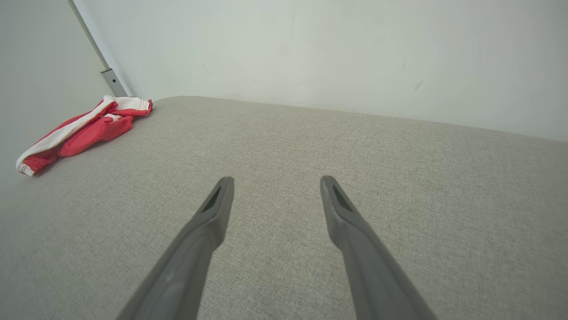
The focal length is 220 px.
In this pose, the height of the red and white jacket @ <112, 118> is 0.032 m.
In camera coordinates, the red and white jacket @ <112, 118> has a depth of 0.380 m.
